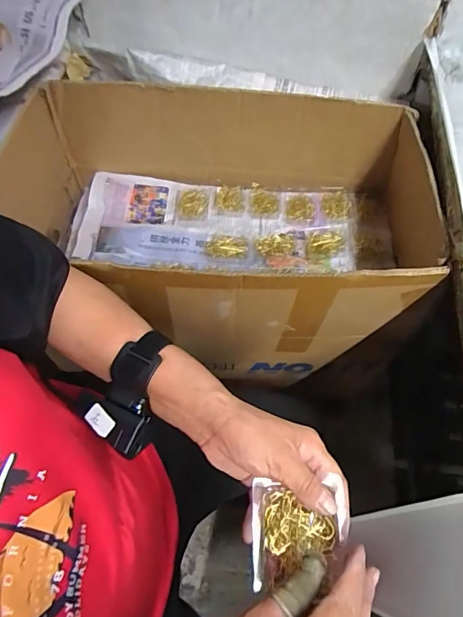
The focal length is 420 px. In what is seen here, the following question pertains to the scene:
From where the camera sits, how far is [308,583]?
0.288 metres

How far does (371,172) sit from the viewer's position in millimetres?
755

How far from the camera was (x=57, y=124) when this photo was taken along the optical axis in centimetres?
70.0

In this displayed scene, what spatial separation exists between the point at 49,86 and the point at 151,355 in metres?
0.514

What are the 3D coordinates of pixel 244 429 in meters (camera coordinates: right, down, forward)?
(0.011, 0.092, 0.327)

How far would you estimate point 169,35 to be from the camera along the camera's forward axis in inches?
29.35

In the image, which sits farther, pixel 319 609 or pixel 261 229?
pixel 261 229

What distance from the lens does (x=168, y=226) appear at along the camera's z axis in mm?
738

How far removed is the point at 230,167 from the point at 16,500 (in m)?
0.637

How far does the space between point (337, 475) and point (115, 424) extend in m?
0.187

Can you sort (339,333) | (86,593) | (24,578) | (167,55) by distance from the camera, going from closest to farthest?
(24,578) → (86,593) → (339,333) → (167,55)

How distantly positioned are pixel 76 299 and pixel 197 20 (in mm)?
609

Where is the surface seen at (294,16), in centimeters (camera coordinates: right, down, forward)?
(10.9, -49.7, 68.1)

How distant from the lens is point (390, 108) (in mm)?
636

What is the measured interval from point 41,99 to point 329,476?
65.9 centimetres

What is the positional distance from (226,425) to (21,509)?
5.52 inches

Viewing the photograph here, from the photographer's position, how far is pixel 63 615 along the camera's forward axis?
29.0cm

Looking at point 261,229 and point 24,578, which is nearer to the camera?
point 24,578

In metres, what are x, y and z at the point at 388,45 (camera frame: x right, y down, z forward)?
(0.272, -0.456, 0.685)

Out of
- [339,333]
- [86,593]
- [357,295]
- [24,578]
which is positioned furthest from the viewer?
[339,333]

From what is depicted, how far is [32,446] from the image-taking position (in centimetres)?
27.1

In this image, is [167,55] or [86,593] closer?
[86,593]

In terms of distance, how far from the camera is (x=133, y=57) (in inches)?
28.23
